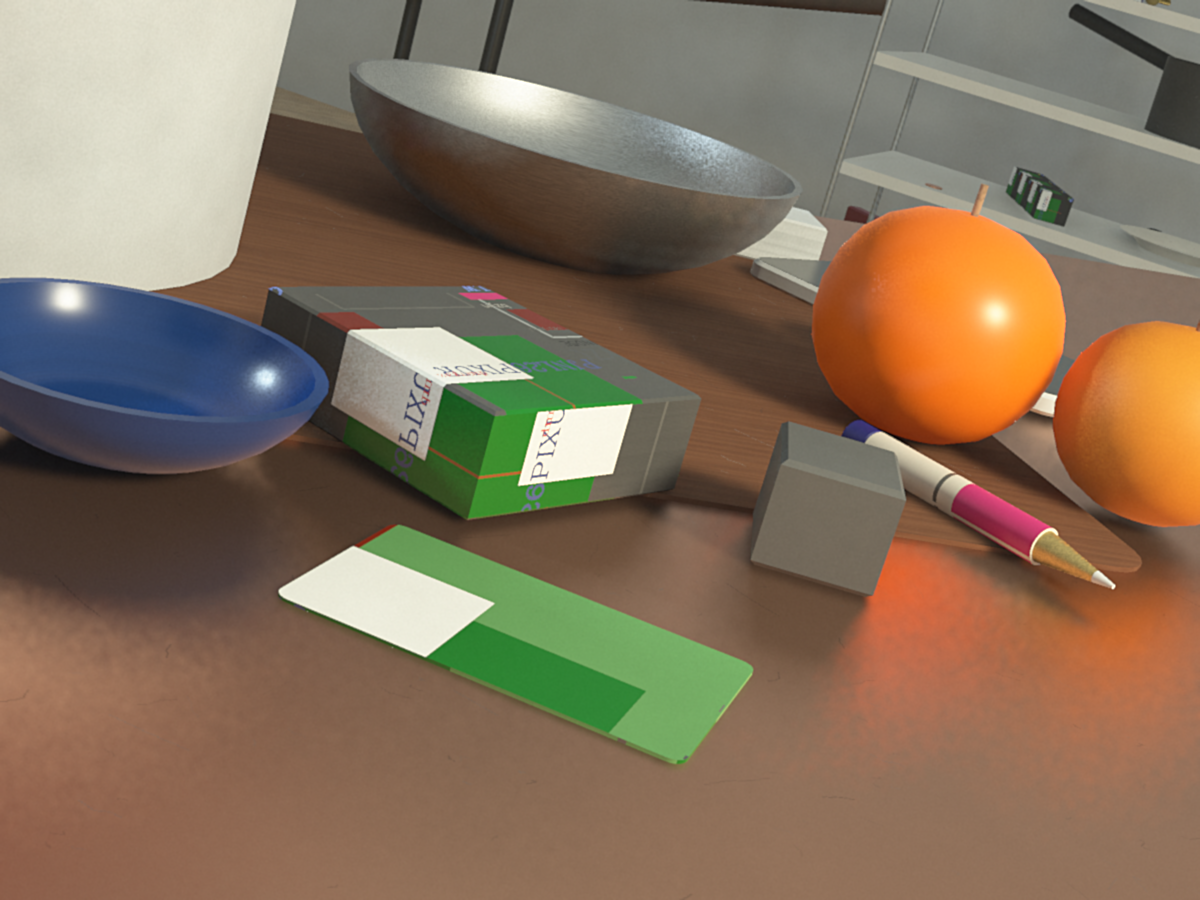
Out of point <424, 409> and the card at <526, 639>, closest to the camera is the card at <526, 639>.
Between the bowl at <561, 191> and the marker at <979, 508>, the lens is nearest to the marker.
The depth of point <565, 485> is 42.3 cm.
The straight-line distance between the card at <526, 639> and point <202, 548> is 6.7 cm.
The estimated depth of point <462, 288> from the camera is 48.8 cm.
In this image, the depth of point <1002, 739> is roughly 37.1 cm.
